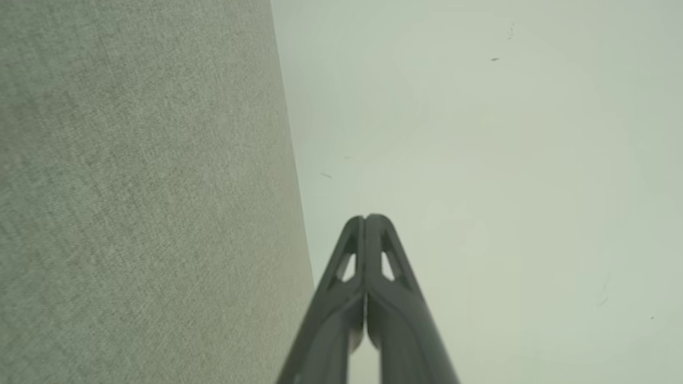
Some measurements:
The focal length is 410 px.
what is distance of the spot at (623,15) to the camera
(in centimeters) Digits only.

39.2

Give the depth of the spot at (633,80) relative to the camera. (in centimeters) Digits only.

40.7

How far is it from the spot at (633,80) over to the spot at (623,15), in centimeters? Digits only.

6.5

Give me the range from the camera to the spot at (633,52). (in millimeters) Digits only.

401

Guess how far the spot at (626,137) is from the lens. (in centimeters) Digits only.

43.0

